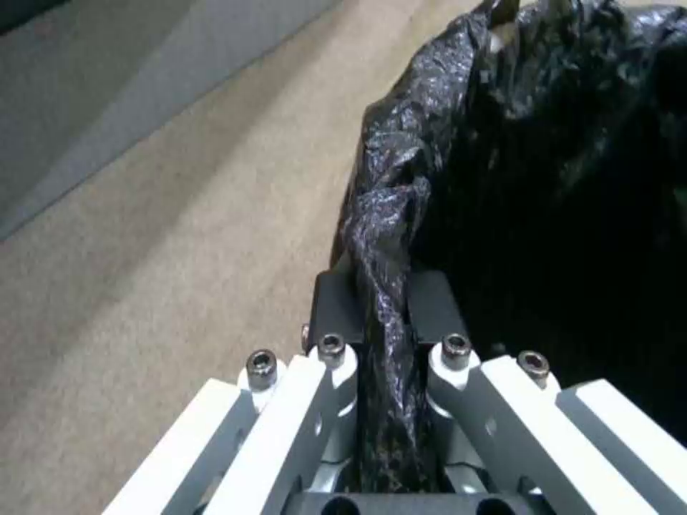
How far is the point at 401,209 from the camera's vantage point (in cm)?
11.1

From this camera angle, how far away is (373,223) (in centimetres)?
11.0

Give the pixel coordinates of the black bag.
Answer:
(387, 236)
